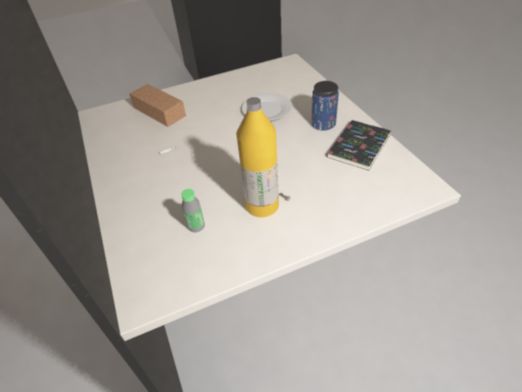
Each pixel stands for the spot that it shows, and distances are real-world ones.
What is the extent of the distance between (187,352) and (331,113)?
1.182 metres

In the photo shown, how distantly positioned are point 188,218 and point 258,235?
0.570 ft

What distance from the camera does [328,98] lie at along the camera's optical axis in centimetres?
115.0

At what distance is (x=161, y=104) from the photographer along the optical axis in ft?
4.231

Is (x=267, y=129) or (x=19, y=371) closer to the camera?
(x=267, y=129)

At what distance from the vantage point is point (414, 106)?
289.0 centimetres

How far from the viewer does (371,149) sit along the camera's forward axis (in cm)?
113.3

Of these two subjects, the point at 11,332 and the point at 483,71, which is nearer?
the point at 11,332

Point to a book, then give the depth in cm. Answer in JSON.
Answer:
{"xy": [359, 144], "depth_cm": 115.2}

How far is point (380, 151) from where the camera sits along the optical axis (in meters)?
1.149

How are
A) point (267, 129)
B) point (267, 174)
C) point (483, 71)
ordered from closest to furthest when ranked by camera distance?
point (267, 129)
point (267, 174)
point (483, 71)

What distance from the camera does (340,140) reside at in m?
1.171

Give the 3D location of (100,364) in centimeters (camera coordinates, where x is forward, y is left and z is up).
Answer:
(168.7, 68.7, -72.2)

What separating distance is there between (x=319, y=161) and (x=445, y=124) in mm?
1970

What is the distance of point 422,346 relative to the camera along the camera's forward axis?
165.8 cm

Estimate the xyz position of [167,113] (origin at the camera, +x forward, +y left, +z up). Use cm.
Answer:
(127.3, 30.2, 26.8)

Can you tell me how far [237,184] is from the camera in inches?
42.88

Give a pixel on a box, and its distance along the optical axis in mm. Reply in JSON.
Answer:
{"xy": [157, 104], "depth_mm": 1291}

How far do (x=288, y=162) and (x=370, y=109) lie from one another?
1.975 meters
